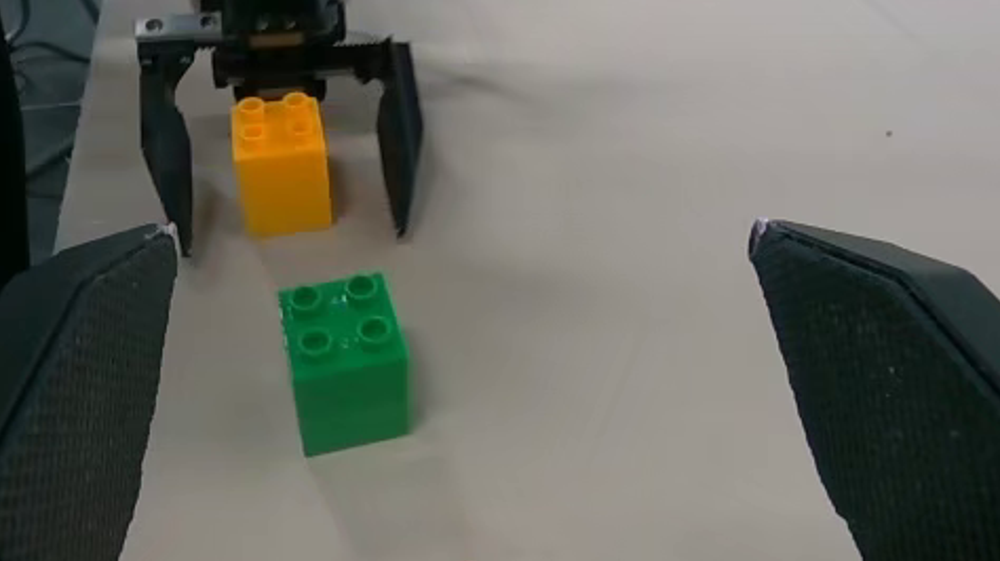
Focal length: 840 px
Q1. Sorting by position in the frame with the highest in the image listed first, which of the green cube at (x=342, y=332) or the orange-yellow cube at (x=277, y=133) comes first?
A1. the orange-yellow cube

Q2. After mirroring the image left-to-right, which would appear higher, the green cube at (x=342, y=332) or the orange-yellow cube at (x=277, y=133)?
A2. the orange-yellow cube

